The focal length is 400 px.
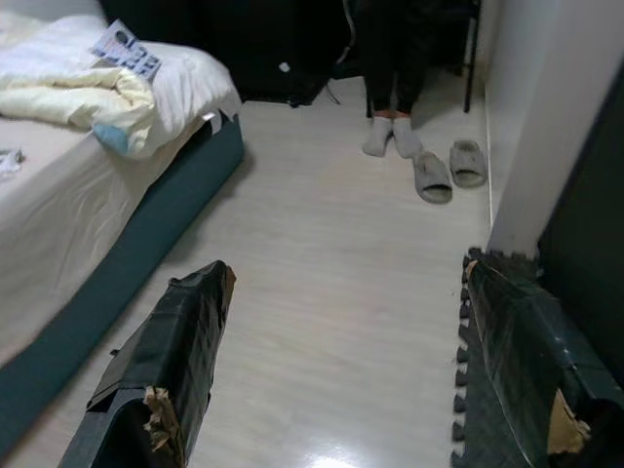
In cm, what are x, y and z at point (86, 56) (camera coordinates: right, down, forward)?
(-61.6, -46.7, 107.4)

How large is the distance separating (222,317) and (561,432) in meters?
0.08

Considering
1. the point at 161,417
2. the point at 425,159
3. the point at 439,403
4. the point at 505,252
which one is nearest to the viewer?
the point at 161,417

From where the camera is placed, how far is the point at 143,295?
3.693ft

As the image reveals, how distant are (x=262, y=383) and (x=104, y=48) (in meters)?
0.93

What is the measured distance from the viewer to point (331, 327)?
39.24 inches

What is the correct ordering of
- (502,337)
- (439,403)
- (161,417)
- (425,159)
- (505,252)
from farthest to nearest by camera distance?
(425,159)
(505,252)
(439,403)
(502,337)
(161,417)

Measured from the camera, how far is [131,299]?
1111mm

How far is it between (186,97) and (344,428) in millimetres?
930

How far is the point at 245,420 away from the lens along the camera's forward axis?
85.0cm

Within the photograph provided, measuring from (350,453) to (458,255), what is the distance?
0.61m

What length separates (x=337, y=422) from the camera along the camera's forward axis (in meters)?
0.83

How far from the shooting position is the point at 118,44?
1.06 m

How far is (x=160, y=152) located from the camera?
106.0 centimetres

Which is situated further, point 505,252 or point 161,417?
point 505,252

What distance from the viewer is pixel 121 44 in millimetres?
1067

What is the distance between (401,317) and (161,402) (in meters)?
0.99

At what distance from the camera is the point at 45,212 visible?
80.7 centimetres

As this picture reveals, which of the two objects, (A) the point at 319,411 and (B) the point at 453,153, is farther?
(B) the point at 453,153

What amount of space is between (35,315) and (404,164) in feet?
3.94

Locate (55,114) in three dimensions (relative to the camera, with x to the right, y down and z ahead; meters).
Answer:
(-0.584, -0.256, 0.894)

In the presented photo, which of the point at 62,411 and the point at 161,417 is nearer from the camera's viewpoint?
the point at 161,417

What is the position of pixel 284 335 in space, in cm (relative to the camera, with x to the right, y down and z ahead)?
(-7.2, 26.9, 99.0)
